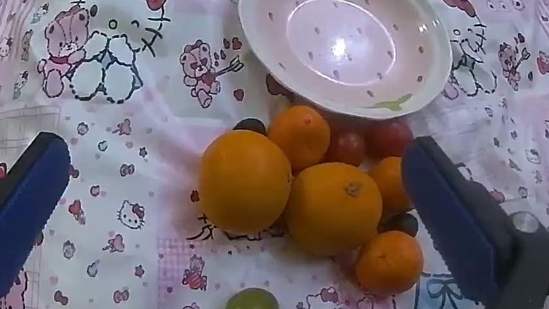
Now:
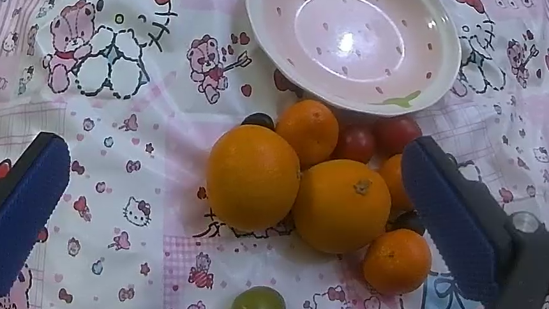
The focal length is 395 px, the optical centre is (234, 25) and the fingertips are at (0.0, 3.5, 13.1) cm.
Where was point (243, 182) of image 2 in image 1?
[235, 185]
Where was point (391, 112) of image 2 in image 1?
[382, 115]
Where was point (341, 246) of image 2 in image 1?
[333, 247]
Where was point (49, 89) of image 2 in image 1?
[44, 94]
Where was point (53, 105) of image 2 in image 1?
[48, 109]
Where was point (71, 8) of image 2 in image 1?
[65, 13]
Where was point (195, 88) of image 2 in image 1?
[187, 92]
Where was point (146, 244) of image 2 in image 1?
[140, 246]
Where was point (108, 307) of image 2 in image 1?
out of view
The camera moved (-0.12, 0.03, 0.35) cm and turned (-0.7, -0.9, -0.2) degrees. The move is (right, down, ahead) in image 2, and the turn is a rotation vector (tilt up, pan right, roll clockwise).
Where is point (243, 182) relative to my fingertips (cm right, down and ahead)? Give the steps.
In image 1: (235, 185)
Lens distortion: small
Corrected for the turn = (235, 185) rotated by (0.7, 0.9, 0.2) degrees = (241, 179)
Parallax in y = 179 − 182 = -3 px, too small to triangulate
Depth by eye ≈ 20.1 cm
Right of the camera ≈ 0.5 cm
Down from the camera ≈ 8.4 cm
Offset = (right, down, depth) − fingertips = (0.5, 8.4, 20.1) − (0.0, 3.5, 13.1) = (0.5, 4.9, 7.0) cm
Is that point where the fingertips would close? no
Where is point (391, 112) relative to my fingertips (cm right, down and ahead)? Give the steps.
In image 1: (382, 115)
Lens distortion: too large to triangulate
Depth by eye ≈ 26.0 cm
Right of the camera ≈ 11.1 cm
Down from the camera ≈ 6.1 cm
Offset = (right, down, depth) − fingertips = (11.1, 6.1, 26.0) − (0.0, 3.5, 13.1) = (11.1, 2.6, 12.9) cm
Is that point where the fingertips would close? no
